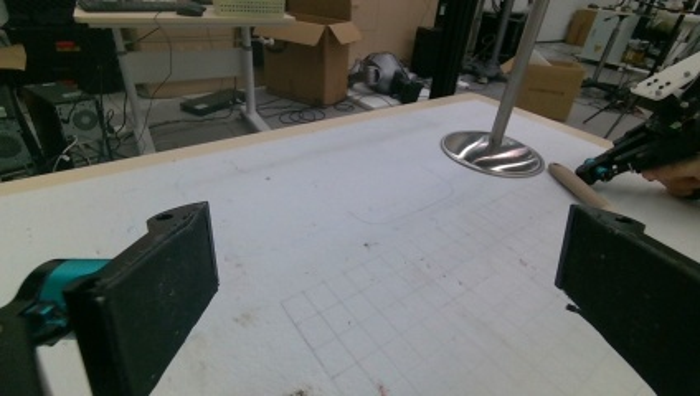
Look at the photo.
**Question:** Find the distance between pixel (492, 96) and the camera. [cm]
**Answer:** 296.5 centimeters

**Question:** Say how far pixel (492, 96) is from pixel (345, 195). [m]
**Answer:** 2.944 meters

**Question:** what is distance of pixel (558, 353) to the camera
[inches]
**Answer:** 10.0 inches

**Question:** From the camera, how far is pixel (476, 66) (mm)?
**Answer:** 3393 millimeters

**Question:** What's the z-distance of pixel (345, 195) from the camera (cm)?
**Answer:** 40.7 centimeters

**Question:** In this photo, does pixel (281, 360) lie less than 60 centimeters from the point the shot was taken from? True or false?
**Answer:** true

